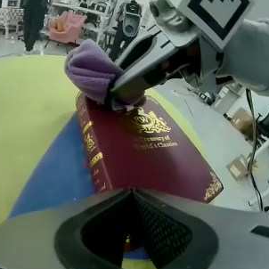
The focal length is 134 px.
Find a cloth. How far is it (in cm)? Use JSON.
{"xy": [92, 71], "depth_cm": 16.7}
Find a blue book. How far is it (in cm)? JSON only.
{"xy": [58, 179], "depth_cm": 13.2}
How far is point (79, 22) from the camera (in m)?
2.712
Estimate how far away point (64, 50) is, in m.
2.839
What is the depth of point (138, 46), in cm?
18.4
